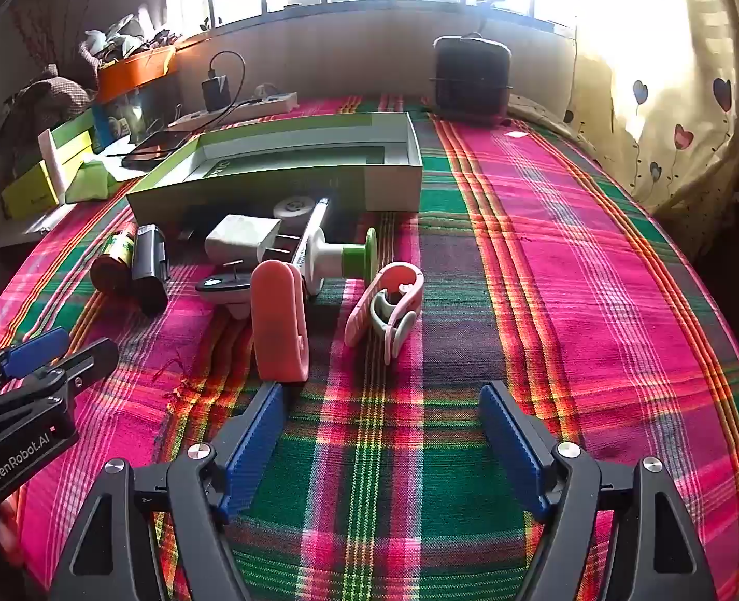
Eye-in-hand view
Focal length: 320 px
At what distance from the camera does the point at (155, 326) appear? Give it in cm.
~15.0 cm
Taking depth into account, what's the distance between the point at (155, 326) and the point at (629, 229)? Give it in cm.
~36.2 cm
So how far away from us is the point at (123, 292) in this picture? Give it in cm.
~17.1 cm
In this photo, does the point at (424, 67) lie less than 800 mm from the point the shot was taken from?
yep
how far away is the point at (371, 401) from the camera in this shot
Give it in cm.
~12.1 cm
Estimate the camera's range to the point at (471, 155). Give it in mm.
~296 mm
